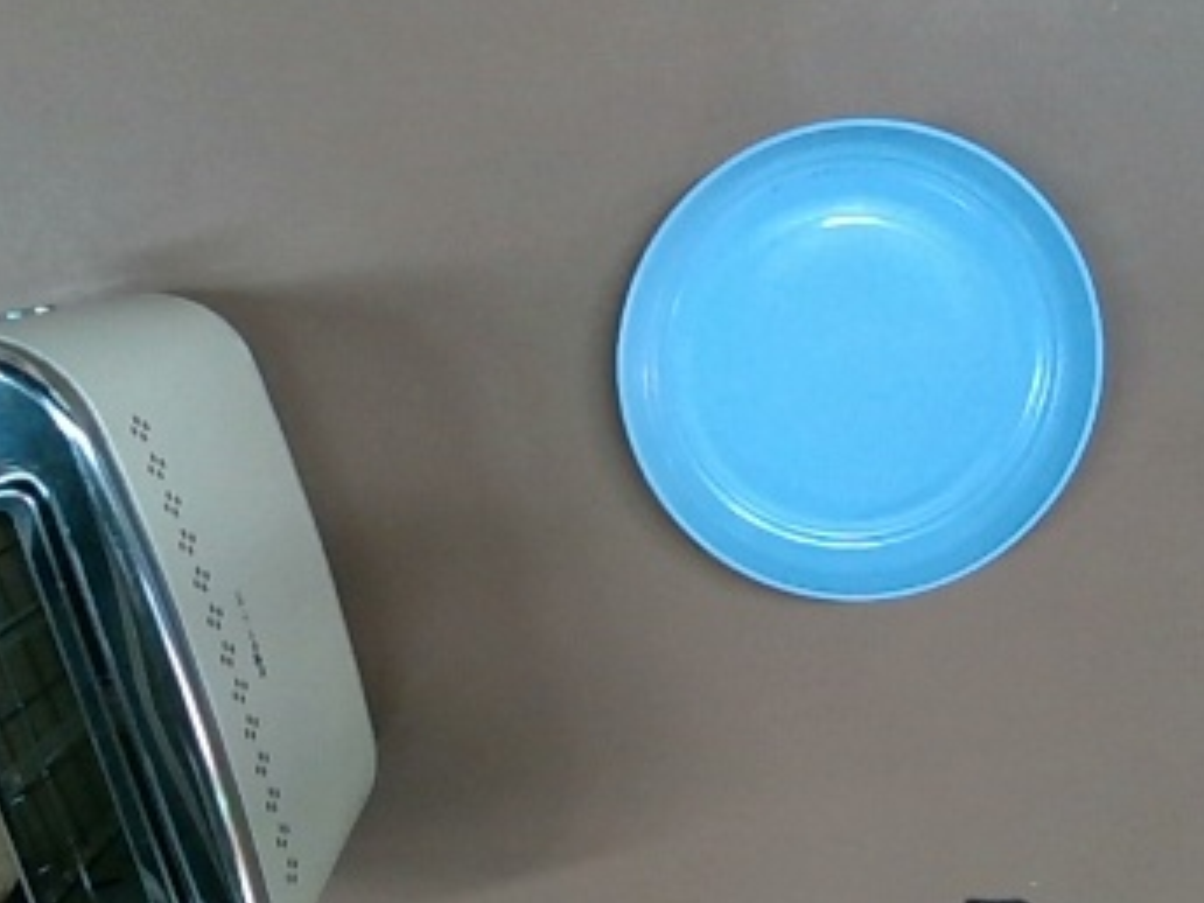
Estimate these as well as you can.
Say the toaster is blown leftward. Does it drift toward the middle or the edge of the image?
A: the middle B: the edge
-> B
The toaster would fall on which page of a book spread, left or right, if the image is printed as-is?
A: right B: left
-> B
Is the blue plate at (x=859, y=323)'s pixel x-coordinate less than half the image width?
A: no B: yes
-> A
